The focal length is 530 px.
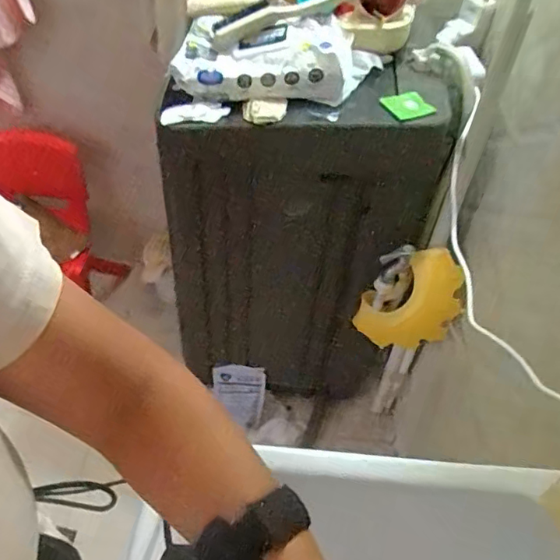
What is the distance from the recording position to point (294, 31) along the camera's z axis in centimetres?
85.3

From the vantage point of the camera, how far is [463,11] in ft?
3.271

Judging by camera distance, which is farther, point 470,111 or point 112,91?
point 112,91

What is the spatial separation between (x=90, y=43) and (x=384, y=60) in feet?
2.270

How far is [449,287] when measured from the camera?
0.968 meters

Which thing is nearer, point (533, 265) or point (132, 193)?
point (533, 265)

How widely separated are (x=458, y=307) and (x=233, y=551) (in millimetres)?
785

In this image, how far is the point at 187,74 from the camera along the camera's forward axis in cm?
84.9

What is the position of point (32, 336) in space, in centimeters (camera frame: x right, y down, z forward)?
(-11.3, 2.6, 23.6)

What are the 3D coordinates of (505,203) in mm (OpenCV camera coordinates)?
(361, -122, 874)

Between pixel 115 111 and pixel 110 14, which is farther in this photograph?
pixel 115 111

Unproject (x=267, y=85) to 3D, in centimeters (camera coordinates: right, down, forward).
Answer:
(-2.1, -30.8, 85.0)

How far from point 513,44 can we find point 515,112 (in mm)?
105

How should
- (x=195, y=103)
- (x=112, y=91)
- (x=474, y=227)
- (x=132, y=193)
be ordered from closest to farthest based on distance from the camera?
(x=195, y=103) < (x=474, y=227) < (x=112, y=91) < (x=132, y=193)

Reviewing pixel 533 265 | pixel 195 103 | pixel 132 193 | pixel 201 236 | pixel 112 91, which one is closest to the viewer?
pixel 533 265

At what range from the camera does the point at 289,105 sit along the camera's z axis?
2.821 feet

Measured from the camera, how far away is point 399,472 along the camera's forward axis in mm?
459

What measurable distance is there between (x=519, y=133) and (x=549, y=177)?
13.8cm

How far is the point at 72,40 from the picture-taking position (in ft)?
3.984

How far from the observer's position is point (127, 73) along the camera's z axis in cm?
125.0

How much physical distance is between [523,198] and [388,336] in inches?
14.97

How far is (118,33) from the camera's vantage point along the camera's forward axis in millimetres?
1192

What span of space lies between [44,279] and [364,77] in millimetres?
788
